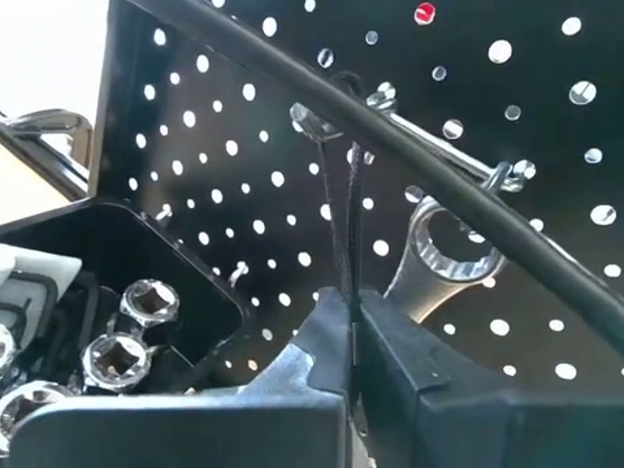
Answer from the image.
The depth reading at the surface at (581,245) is 0.121 m.
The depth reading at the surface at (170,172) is 0.194 m.
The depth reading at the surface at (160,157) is 0.194 m.
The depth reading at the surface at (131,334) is 0.155 m.
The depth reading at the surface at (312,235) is 0.170 m.
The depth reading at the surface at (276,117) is 0.159 m.
